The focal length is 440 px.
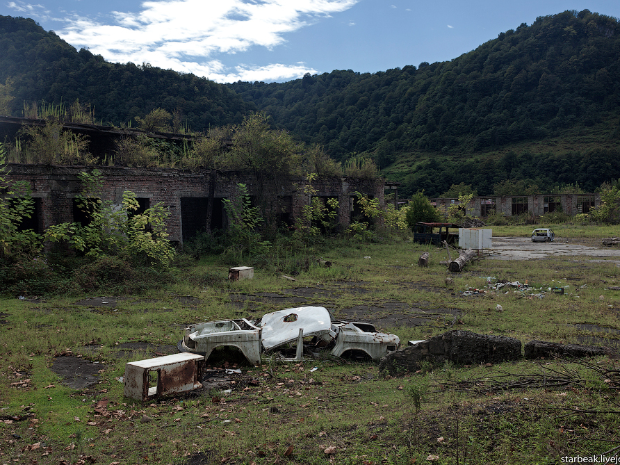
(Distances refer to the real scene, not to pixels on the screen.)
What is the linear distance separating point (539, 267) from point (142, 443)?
16.3 meters

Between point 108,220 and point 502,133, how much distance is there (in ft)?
232

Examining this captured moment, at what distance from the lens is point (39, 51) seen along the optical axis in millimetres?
36126

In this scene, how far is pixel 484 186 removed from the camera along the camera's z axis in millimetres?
64391

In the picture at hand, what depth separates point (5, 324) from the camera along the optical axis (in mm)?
8201

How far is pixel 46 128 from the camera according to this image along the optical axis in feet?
52.0

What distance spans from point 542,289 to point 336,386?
30.4ft

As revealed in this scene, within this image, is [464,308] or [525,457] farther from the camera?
[464,308]

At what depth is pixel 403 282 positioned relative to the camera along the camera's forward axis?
14.2 m

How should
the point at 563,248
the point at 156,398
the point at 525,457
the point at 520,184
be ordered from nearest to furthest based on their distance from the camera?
the point at 525,457, the point at 156,398, the point at 563,248, the point at 520,184

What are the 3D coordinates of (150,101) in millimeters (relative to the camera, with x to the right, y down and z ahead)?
(-14027, -11541, 37611)

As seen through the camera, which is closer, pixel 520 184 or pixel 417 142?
pixel 520 184

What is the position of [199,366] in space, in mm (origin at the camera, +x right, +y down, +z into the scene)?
(-1487, 1807, 5804)

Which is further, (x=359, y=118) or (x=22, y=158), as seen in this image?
(x=359, y=118)

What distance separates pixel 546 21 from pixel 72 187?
86574 millimetres

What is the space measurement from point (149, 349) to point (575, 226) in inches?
1605

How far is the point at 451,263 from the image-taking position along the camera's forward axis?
53.7 feet

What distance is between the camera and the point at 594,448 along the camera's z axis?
3.41 meters

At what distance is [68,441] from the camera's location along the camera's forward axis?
4184 mm

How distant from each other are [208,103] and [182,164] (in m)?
23.4

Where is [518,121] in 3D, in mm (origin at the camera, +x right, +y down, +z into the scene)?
(33533, -17803, 72325)

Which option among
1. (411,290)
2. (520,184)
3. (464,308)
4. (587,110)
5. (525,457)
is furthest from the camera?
(587,110)

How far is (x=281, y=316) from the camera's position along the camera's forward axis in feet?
24.8
